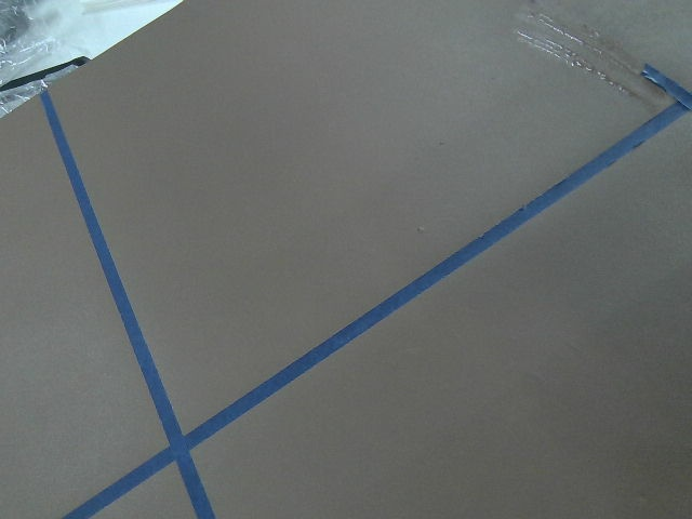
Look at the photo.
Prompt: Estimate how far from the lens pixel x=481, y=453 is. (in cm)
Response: Close to 27.7 cm.

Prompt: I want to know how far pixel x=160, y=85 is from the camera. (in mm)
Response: Depth: 469 mm.

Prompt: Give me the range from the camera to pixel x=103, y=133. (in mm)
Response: About 461 mm from the camera.

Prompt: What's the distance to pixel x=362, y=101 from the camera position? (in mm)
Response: Roughly 403 mm from the viewpoint.

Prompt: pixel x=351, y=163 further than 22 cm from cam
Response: Yes

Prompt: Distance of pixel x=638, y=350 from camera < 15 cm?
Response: No

